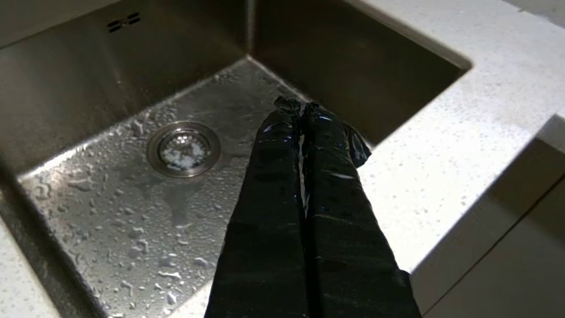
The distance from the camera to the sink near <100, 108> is 63.3 centimeters.
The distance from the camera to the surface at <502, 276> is 67.9 centimeters.
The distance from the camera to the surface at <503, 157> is 42.3 centimeters.
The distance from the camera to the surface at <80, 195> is 58.9 centimeters.
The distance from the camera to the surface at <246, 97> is 74.3 centimeters.
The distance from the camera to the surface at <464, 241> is 69.5 centimeters.
